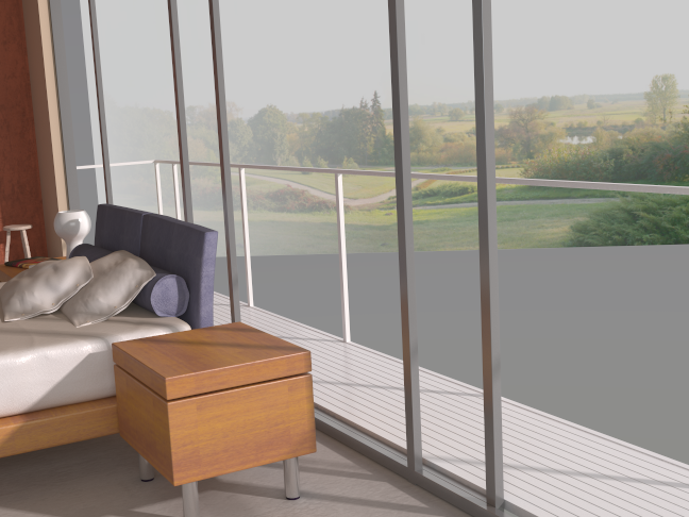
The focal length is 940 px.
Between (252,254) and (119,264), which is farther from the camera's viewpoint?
(252,254)

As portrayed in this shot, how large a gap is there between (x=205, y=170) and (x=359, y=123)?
14.1 feet

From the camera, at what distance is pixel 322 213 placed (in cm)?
2461

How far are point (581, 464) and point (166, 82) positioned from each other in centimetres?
2251

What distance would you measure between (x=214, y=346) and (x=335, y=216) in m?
21.1

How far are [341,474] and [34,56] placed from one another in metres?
5.37

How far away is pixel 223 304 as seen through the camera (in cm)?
679

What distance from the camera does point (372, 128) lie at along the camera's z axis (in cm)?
2405

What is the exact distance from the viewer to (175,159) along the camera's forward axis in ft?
81.9

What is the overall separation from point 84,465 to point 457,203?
67.6 ft

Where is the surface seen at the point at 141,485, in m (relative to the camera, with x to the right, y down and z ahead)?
(-0.80, 0.90, 3.69)

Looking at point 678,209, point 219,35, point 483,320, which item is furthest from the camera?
point 678,209

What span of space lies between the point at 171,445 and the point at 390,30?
1639mm

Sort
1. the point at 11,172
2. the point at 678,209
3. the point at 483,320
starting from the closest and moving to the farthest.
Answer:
1. the point at 483,320
2. the point at 11,172
3. the point at 678,209

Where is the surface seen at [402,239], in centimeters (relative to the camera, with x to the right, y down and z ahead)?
(21, -7, 346)

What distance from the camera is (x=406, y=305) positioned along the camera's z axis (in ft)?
11.5

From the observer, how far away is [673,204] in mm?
23239

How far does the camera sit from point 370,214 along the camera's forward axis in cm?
2442

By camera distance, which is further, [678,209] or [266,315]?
[678,209]

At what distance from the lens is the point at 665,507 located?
316 cm

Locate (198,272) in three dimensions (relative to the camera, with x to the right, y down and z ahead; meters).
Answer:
(-0.64, 0.06, 4.06)

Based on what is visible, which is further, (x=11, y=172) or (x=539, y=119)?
(x=539, y=119)

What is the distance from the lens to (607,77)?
22985mm
